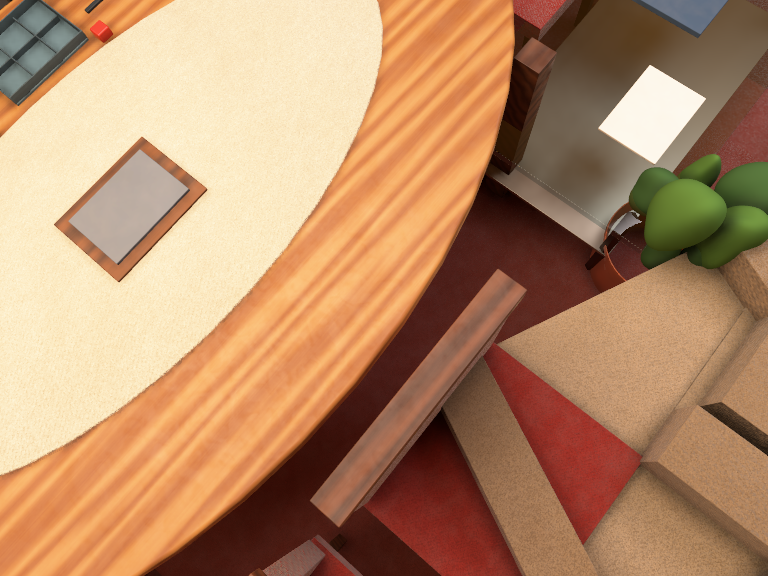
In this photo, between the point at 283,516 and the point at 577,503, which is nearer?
the point at 577,503

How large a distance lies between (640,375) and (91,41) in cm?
149.0

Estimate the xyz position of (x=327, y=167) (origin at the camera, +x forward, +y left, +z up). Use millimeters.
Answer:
(1271, 118, 251)

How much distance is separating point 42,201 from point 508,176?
4.068 ft

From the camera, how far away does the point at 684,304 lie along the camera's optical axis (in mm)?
1466

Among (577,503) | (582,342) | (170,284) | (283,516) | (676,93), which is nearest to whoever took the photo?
(170,284)

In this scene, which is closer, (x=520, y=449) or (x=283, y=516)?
(x=520, y=449)

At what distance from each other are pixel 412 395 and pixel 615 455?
0.659 metres

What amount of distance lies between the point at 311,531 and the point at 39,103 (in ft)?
4.280

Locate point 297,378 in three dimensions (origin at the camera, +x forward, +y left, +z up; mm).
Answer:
(1160, 165, -172)

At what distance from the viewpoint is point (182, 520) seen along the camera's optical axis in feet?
3.615

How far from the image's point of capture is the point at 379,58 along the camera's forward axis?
4.385 feet

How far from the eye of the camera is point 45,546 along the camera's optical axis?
110.4cm

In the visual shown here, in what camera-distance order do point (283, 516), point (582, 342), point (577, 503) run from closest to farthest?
point (577, 503) < point (582, 342) < point (283, 516)

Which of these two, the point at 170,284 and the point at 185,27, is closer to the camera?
the point at 170,284

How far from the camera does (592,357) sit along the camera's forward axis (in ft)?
4.738

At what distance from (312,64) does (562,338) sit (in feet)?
2.806

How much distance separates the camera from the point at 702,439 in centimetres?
125.6

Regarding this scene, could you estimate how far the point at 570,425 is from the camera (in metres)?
1.385

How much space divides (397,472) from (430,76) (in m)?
0.881

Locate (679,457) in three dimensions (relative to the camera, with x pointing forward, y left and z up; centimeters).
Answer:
(124.9, -60.5, -34.7)

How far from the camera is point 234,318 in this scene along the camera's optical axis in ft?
3.940

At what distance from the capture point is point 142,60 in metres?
1.373
